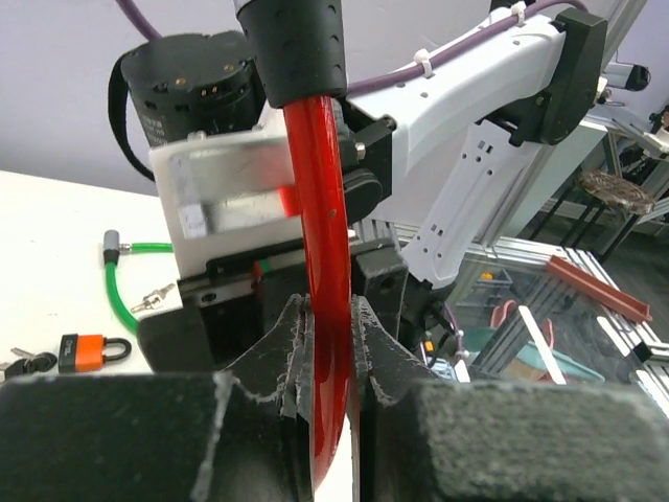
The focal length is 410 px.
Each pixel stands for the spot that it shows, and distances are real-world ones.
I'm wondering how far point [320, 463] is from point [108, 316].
19.6 inches or so.
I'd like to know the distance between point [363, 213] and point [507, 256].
Roughly 26.9 inches.
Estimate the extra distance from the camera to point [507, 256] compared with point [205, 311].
That's about 26.9 inches.
